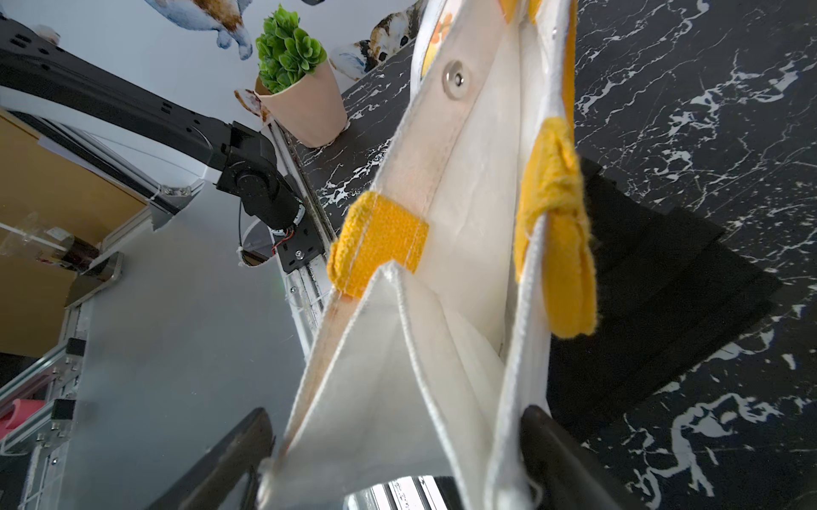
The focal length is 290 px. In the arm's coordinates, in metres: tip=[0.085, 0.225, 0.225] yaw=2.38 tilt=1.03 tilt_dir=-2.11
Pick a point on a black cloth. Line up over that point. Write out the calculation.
Black cloth: pixel (682, 293)
Where the gripper would land: (476, 431)
Offset right in the image ≈ 0.195 m
Offset up in the image ≈ 0.103 m
Image right, in the arm's axes = (cos(yaw), sin(yaw)) = (cos(2.38), sin(2.38)) = (-0.724, 0.690)
Image up, in the arm's axes = (-sin(yaw), cos(yaw)) = (-0.690, -0.724)
Move = offset right × image right + offset up × image up = 0.195 × (-0.724, 0.690) + 0.103 × (-0.690, -0.724) = (-0.212, 0.060) m
Goal = tip + move = (0.085, 0.225) + (-0.212, 0.060) = (-0.127, 0.285) m
Length of the move = √((-0.212)² + 0.060²) = 0.220 m
Lined up before moving (within 0.02 m)? 0.220 ≥ 0.02, so no
